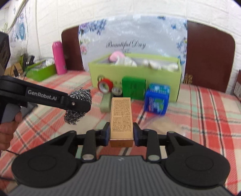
The distance between the lens and the green tray at <40, 70> is 0.48 metres.
The open lime-green box at <135, 72> and the pink bottle at <59, 58> are 0.47 metres apart.
The distance between the lens and the open lime-green box at <135, 72> is 0.28 metres.
For the gold carton at <121, 119>, the width is 0.03 metres.
